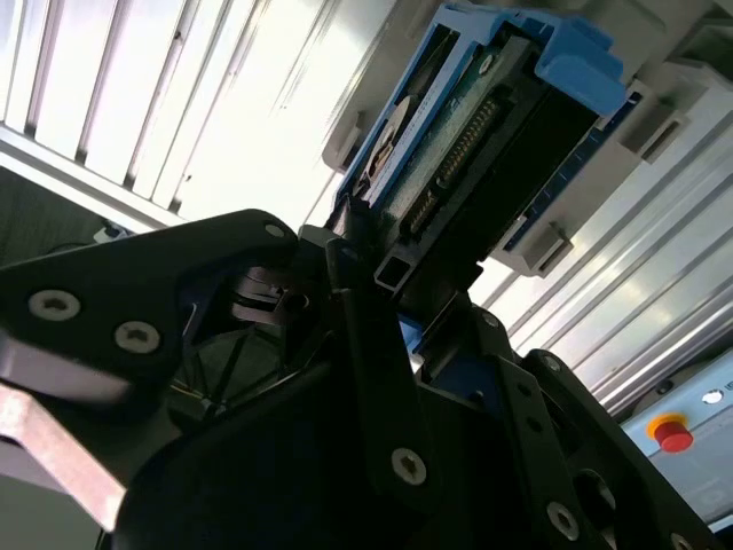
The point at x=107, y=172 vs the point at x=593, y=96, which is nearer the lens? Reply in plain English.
Should be the point at x=593, y=96.

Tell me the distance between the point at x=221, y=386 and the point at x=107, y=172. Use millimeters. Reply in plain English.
I get 1058 millimetres.

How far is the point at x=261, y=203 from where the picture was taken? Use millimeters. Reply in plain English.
The point at x=261, y=203 sits about 377 millimetres away.

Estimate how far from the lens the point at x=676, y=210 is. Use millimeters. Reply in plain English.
That's 361 millimetres.

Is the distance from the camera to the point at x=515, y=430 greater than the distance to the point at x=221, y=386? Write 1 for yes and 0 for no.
0

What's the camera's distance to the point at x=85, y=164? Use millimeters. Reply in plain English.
Somewhere near 365 millimetres.

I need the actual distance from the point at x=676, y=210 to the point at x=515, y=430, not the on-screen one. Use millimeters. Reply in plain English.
Around 365 millimetres, point to point.

